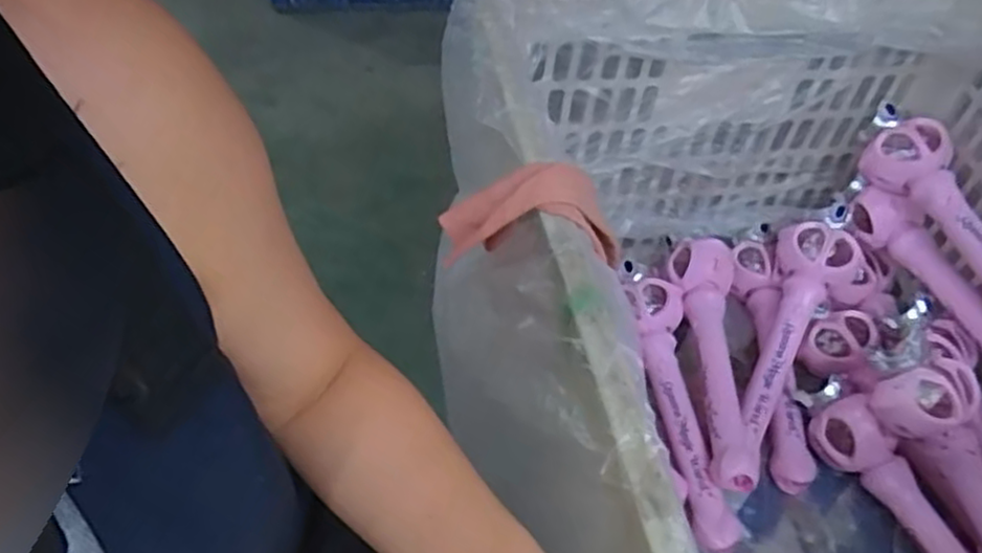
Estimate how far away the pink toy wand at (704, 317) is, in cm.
88.3
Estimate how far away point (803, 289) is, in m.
0.837
